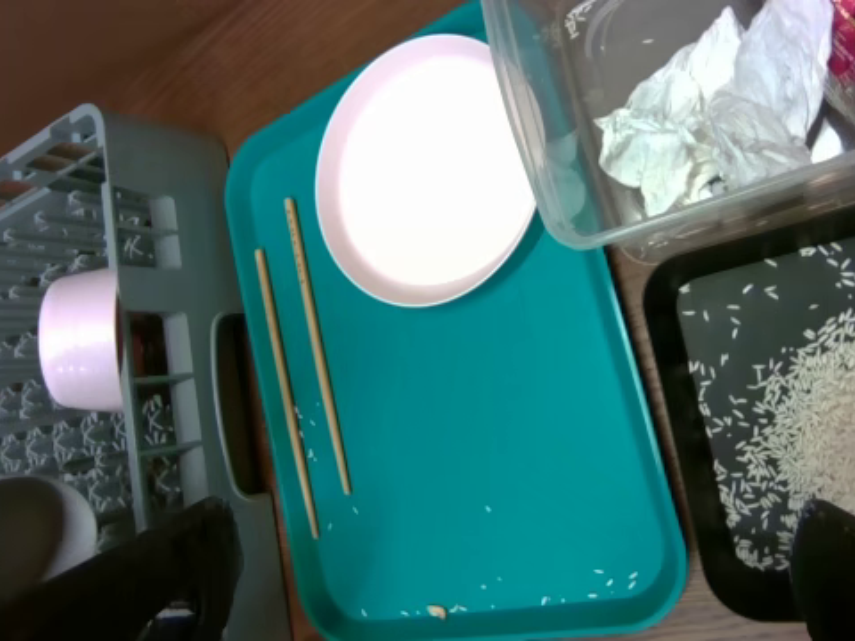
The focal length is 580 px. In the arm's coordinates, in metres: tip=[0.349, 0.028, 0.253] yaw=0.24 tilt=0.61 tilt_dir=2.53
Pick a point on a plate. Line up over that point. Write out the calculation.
Plate: at (424, 196)
Where the gripper would land: (705, 390)
Offset right in the picture ≈ -0.190 m
Offset up in the picture ≈ 0.127 m
Picture right, in the arm's axes = (cos(yaw), sin(yaw)) = (cos(0.24), sin(0.24)) = (0.971, 0.238)
Picture up, in the arm's axes = (-sin(yaw), cos(yaw)) = (-0.238, 0.971)
Move = offset right × picture right + offset up × picture up = -0.190 × (0.971, 0.238) + 0.127 × (-0.238, 0.971) = (-0.215, 0.078) m
Target = tip + move = (0.349, 0.028) + (-0.215, 0.078) = (0.134, 0.106) m
Distance to move = √((-0.215)² + 0.078²) = 0.229 m
Lined up before the move (within 0.02 m)? 0.229 ≥ 0.02, so no
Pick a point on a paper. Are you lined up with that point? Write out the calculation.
Paper: at (706, 132)
Where the gripper would land: (705, 390)
Offset right in the picture ≈ 0.004 m
Offset up in the picture ≈ 0.135 m
Picture right, in the arm's axes = (cos(yaw), sin(yaw)) = (cos(0.24), sin(0.24)) = (0.971, 0.238)
Picture up, in the arm's axes = (-sin(yaw), cos(yaw)) = (-0.238, 0.971)
Move = offset right × picture right + offset up × picture up = 0.004 × (0.971, 0.238) + 0.135 × (-0.238, 0.971) = (-0.028, 0.132) m
Target = tip + move = (0.349, 0.028) + (-0.028, 0.132) = (0.321, 0.160) m
Distance to move = √((-0.028)² + 0.132²) = 0.135 m
Lined up (within 0.02 m)? 0.135 ≥ 0.02, so no
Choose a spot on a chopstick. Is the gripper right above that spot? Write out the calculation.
Chopstick: at (291, 205)
Where the gripper would land: (705, 390)
Offset right in the picture ≈ -0.323 m
Offset up in the picture ≈ 0.133 m
Picture right, in the arm's axes = (cos(yaw), sin(yaw)) = (cos(0.24), sin(0.24)) = (0.971, 0.238)
Picture up, in the arm's axes = (-sin(yaw), cos(yaw)) = (-0.238, 0.971)
Move = offset right × picture right + offset up × picture up = -0.323 × (0.971, 0.238) + 0.133 × (-0.238, 0.971) = (-0.345, 0.052) m
Target = tip + move = (0.349, 0.028) + (-0.345, 0.052) = (0.004, 0.080) m
Distance to move = √((-0.345)² + 0.052²) = 0.349 m
Lined up (within 0.02 m)? 0.349 ≥ 0.02, so no
